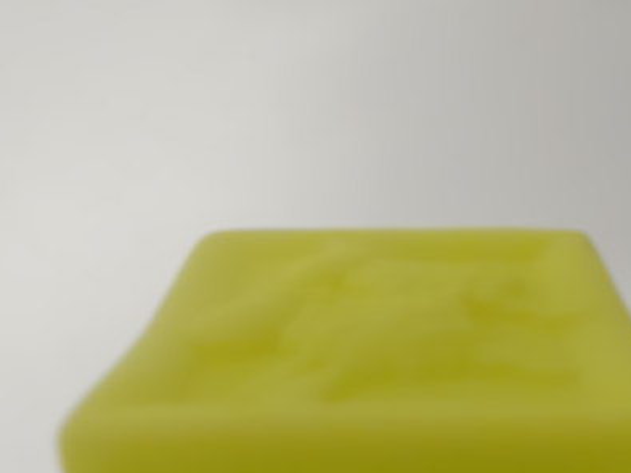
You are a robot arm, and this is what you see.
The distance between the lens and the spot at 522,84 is 31.9 cm.
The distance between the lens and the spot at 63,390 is 38.4 cm.
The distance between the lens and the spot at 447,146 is 33.0 cm.
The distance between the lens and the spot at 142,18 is 32.8 cm.
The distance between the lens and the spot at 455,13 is 31.3 cm.
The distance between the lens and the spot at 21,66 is 34.0 cm.
